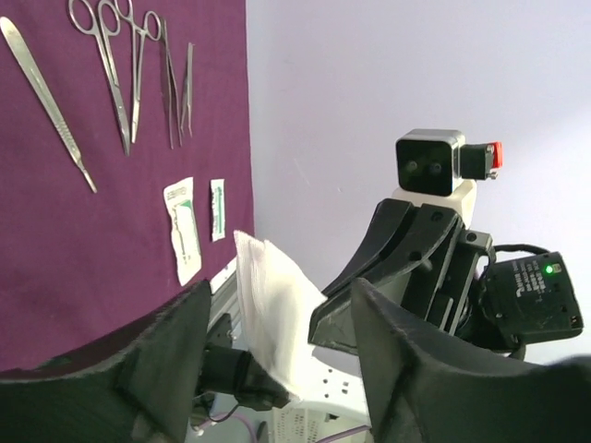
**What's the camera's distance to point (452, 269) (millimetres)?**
230

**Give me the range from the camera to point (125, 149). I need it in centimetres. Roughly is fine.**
35

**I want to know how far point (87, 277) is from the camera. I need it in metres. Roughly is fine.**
0.31

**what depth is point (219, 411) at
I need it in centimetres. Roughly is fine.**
60

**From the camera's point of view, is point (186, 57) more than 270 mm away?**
Yes

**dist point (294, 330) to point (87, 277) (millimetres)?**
248

